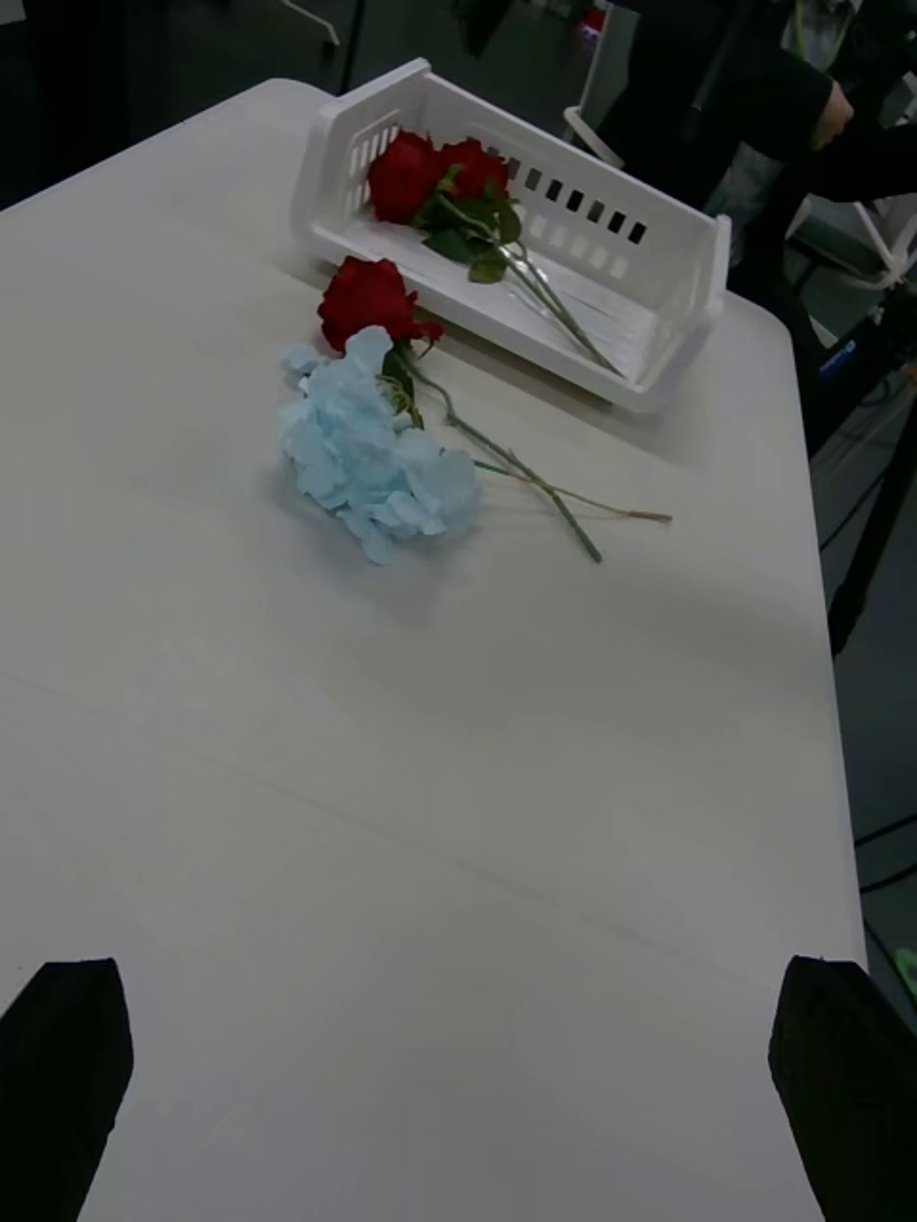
Operator: If the camera focused exactly on the blue flower @ (344, 443), would the red rose @ (405, 176) be blurred because it lies behind the focus or in front of the focus?
Robot: behind the focus
Operator: With equal real widths, which would appear wider in the image: the blue flower @ (344, 443) or the red rose @ (405, 176)?
Robot: the blue flower
